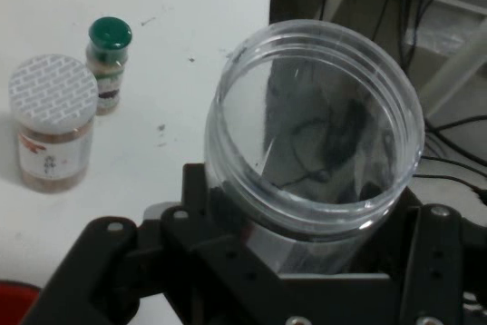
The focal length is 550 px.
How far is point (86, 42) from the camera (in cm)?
58.7
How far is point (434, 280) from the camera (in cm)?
11.0
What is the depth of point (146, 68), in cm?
58.6
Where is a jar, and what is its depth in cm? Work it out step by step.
Location: (53, 87)
Endpoints: (18, 127), (92, 118)
Size in pixels = sqrt((92 - 18)**2 + (127 - 118)**2) = 75 px
Physical size ~ 5.4 cm
Distance = focal length * physical size / size in pixels = 550 * 5.4 / 75 = 39.6 cm
